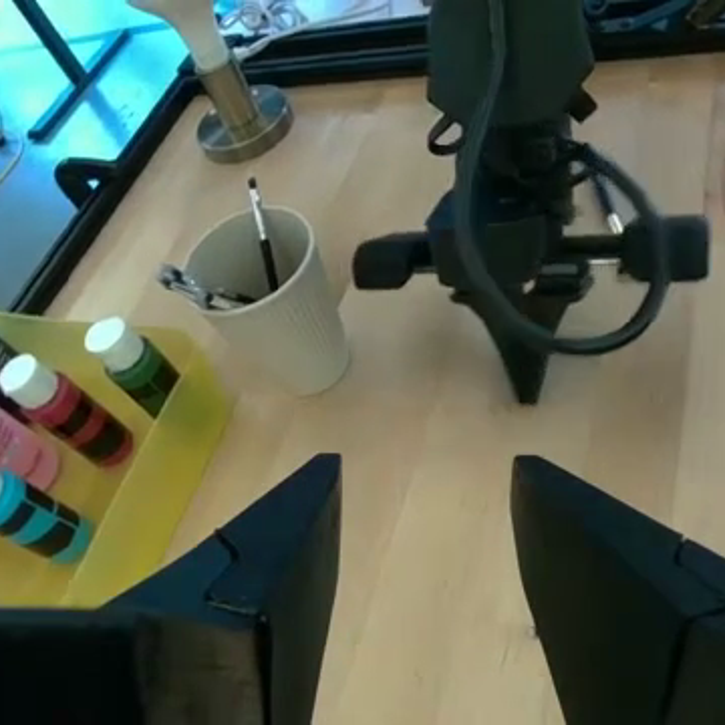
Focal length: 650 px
Considering only the image's vertical axis, the way the cup located at (284, 331) lies from the yellow tray located at (131, 496) is up.
In the image, the sideways direction toward the yellow tray located at (131, 496) for the gripper is left.
The cup located at (284, 331) sits, compared with the yellow tray located at (131, 496), to the right in the photo.
